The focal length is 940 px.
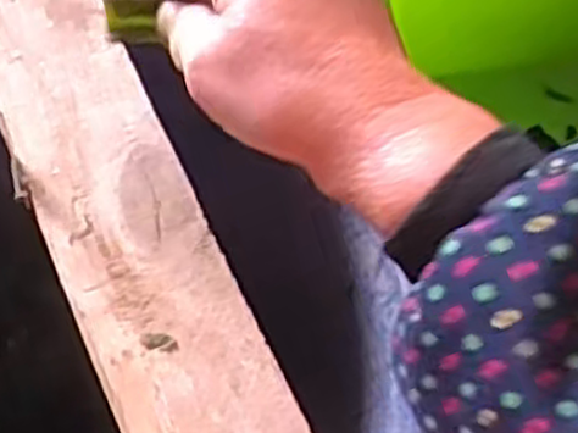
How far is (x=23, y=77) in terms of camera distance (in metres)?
0.387

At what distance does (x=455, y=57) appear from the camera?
64.4cm

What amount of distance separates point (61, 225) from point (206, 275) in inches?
2.36

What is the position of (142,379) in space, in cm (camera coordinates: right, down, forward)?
(-5.3, 5.9, 33.1)

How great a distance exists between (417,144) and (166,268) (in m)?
0.117

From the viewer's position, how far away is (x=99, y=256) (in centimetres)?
35.1

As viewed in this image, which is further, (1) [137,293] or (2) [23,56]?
(2) [23,56]

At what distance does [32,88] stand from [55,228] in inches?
2.57

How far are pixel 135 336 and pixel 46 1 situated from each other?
16.0 cm

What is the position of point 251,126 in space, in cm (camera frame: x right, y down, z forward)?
(-1.2, -2.8, 30.0)

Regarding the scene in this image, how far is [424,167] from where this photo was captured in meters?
0.274

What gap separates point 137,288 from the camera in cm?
34.7

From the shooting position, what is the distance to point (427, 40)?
2.101ft

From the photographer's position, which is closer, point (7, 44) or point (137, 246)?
point (137, 246)

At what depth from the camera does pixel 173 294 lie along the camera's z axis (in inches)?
13.68

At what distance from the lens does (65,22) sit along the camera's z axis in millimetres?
403

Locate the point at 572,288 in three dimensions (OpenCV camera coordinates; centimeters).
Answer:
(6.9, 1.8, 24.2)

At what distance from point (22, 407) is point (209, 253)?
0.617ft

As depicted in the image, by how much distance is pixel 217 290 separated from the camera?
1.147 ft

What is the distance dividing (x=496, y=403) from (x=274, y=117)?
0.110m
